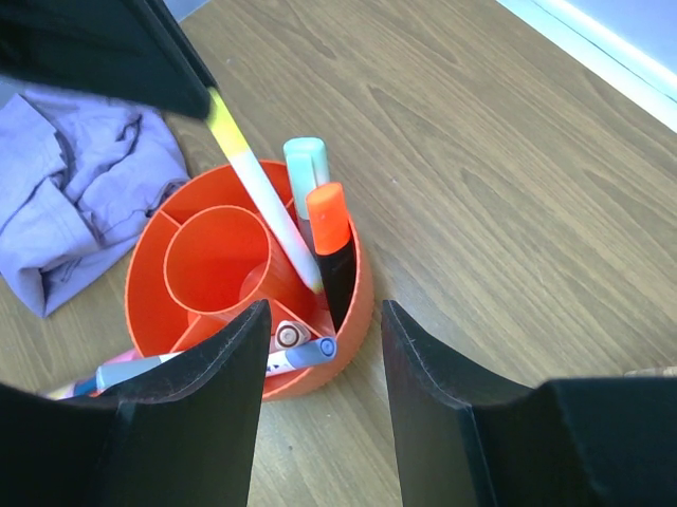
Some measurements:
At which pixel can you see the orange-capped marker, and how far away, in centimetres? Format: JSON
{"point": [328, 217], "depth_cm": 22}

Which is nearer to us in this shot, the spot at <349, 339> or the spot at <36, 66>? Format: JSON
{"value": "spot at <36, 66>"}

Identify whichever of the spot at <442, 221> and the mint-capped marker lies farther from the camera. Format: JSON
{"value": "spot at <442, 221>"}

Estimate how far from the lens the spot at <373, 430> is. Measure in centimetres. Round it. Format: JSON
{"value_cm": 29}

